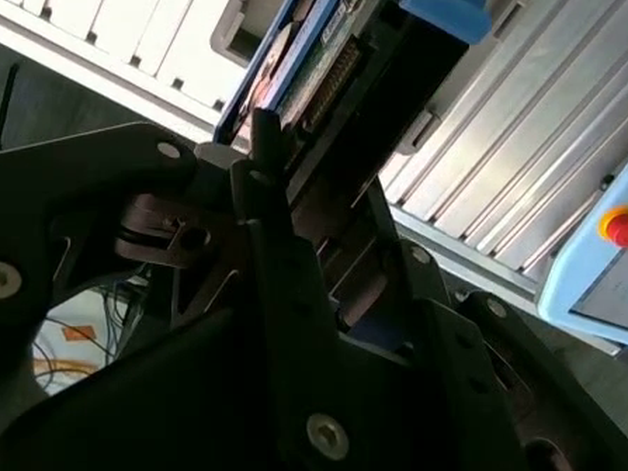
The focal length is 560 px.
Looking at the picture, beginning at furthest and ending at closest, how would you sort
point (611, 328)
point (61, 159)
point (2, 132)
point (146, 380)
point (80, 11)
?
point (2, 132) → point (611, 328) → point (80, 11) → point (61, 159) → point (146, 380)

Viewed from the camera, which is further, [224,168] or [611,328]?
[611,328]

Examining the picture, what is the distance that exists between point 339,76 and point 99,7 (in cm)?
37.8

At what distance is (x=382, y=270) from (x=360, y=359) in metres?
0.037

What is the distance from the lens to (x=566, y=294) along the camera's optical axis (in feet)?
1.868

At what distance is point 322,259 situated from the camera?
5.62 inches

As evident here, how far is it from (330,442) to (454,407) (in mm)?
23

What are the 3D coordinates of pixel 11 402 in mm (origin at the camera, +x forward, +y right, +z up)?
(66, -37, -21)

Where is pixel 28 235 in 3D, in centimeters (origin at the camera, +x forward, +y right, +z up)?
(7.4, -4.0, 0.0)

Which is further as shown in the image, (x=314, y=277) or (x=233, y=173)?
(x=233, y=173)

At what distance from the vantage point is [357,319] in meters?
0.127

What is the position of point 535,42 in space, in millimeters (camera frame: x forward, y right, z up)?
(471, 184, 160)

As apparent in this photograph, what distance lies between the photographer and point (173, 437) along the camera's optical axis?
0.064m

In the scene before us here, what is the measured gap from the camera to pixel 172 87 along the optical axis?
0.469 metres

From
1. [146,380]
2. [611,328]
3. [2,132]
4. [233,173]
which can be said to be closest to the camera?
[146,380]

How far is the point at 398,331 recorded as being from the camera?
0.368 ft

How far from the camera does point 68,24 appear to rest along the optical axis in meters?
0.433

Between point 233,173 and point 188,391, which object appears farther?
point 233,173

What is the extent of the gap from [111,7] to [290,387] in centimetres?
44.1

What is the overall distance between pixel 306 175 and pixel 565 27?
1.386ft

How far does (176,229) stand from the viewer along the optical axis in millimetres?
106

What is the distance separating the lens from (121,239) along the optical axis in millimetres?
103

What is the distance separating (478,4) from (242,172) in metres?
0.058
